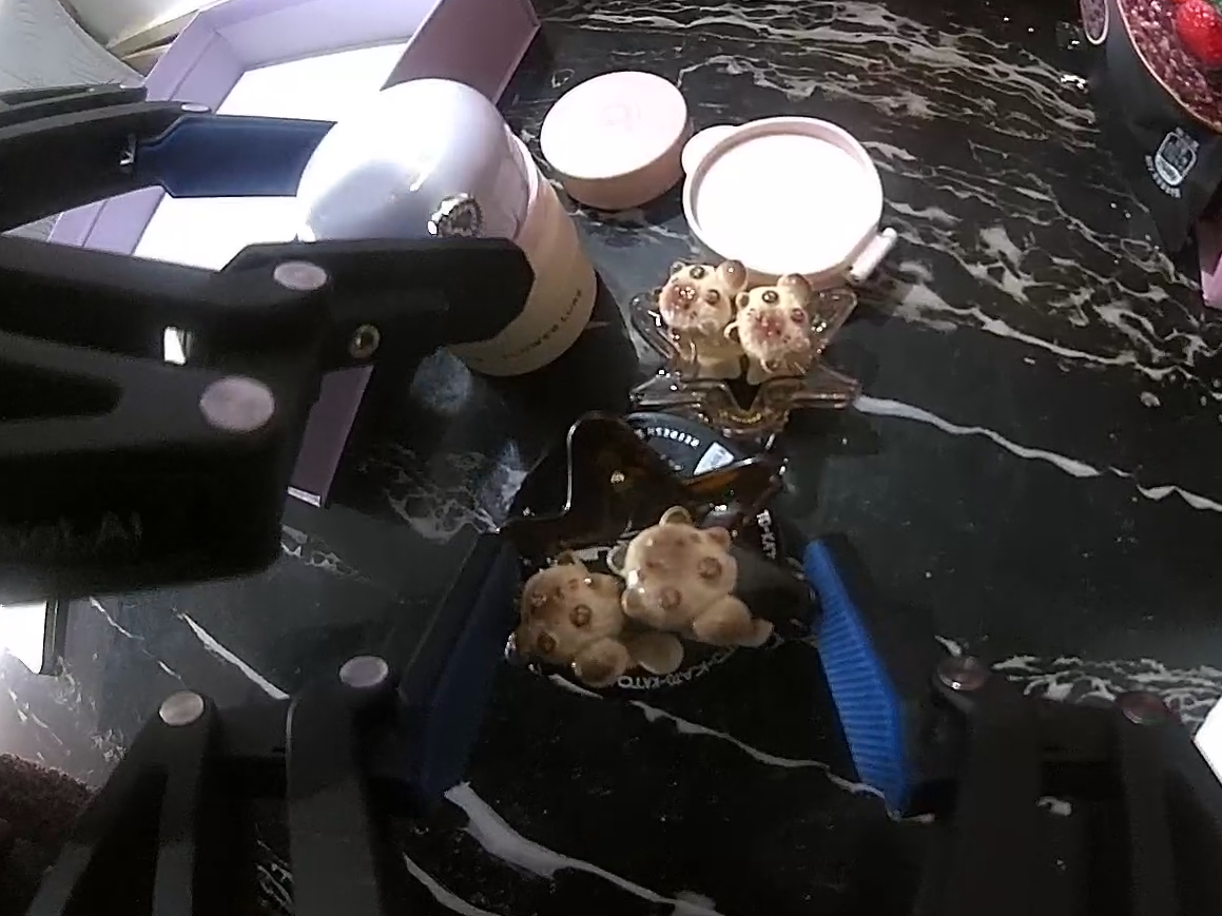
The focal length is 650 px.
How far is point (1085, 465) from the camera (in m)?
0.156
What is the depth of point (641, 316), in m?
0.198
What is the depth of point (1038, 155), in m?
0.194
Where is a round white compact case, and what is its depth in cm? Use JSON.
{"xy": [784, 196], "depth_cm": 18.3}
